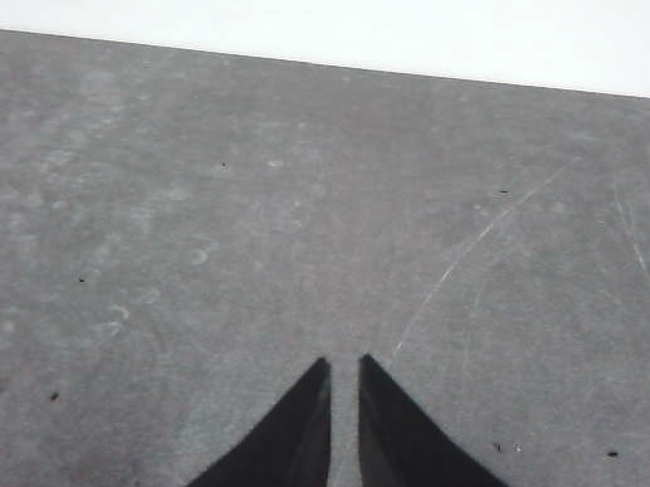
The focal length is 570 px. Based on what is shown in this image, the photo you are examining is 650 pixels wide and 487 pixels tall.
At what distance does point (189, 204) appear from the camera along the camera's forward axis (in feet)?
1.307

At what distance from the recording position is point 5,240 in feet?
1.131

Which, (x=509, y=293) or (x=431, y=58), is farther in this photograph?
(x=431, y=58)

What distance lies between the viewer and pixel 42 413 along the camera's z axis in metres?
0.247

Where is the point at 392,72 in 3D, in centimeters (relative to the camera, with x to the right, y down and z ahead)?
(8.2, -20.7, 68.3)

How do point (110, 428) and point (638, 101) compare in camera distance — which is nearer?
point (110, 428)

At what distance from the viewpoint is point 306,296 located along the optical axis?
1.070ft

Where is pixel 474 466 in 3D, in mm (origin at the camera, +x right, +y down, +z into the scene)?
(21, 31, 79)

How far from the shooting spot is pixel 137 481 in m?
0.225

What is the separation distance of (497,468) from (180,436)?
13.6cm

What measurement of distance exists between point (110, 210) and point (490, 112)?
41.0cm

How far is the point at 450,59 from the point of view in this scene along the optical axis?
666 millimetres

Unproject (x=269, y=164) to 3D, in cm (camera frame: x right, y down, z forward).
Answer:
(-4.5, -6.4, 45.9)

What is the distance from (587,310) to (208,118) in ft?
1.177

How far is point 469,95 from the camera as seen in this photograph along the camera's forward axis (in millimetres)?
647

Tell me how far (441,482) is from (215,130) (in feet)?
1.517

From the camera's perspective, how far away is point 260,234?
0.374 m

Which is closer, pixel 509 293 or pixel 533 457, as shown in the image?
pixel 533 457

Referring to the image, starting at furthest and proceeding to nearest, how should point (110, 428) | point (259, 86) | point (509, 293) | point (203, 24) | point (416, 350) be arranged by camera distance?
point (203, 24) > point (259, 86) > point (509, 293) > point (416, 350) > point (110, 428)

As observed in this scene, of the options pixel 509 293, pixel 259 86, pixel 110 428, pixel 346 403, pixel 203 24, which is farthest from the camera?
pixel 203 24

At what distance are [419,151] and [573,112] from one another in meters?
0.238

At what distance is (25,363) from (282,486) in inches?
9.30

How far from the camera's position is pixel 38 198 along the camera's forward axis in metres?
0.387
